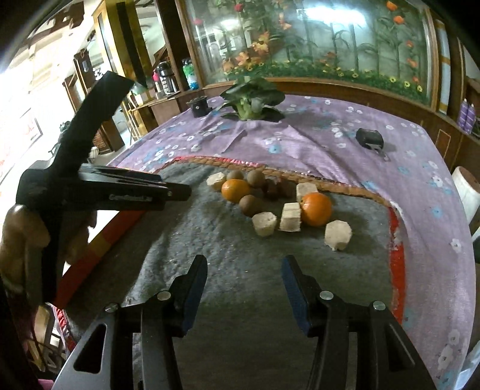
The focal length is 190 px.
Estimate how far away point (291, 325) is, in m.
0.13
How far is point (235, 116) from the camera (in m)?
0.46
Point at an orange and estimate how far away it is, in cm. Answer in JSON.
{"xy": [315, 205], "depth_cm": 16.8}
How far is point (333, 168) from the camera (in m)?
0.23
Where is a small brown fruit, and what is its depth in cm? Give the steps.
Position in the image: (250, 205)
Edges: (241, 209), (261, 200)
Apparent span = sqrt((261 - 241)^2 + (209 - 200)^2) = 22 px
Physical span: about 2.3 cm
Depth = focal length * physical span / apparent span = 190 * 2.3 / 22 = 19.9 cm
